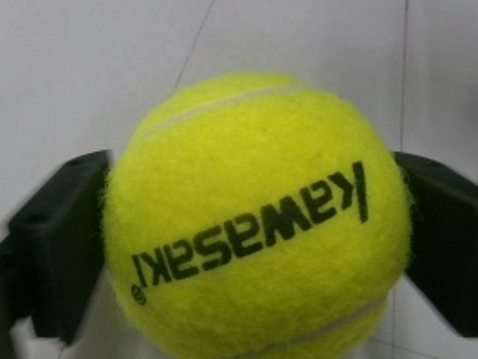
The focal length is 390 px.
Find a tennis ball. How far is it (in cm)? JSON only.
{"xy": [257, 201], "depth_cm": 5.6}
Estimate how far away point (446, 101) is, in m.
0.18
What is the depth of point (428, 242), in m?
0.08
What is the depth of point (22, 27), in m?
0.15
